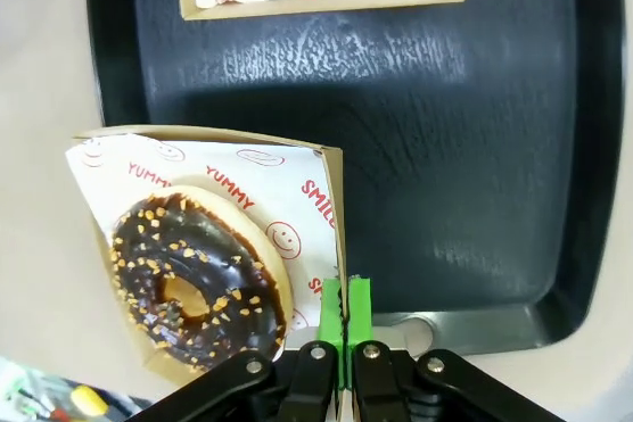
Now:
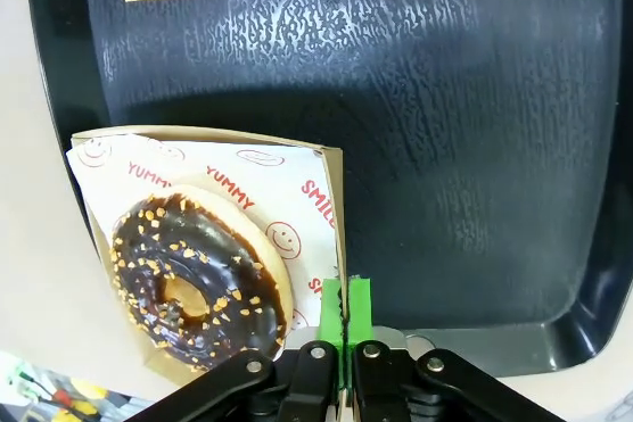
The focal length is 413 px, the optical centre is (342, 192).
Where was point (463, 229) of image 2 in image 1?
[453, 222]
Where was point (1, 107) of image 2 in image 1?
[41, 112]
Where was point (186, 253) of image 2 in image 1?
moved
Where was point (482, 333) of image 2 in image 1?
[472, 316]
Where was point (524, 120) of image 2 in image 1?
[499, 123]
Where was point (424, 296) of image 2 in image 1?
[420, 280]
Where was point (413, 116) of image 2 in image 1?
[409, 121]
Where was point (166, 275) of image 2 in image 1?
moved
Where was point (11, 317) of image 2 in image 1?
[25, 320]
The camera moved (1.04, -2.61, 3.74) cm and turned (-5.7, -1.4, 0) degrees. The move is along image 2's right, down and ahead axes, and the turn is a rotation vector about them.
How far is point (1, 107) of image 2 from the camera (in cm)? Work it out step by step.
Match in image 1: (41, 112)
Lens distortion: too large to triangulate
Depth by eye ≈ 20.1 cm
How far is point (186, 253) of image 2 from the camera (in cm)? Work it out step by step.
Match in image 1: it moved, so can't triangulate
Depth by eye ≈ 14.0 cm
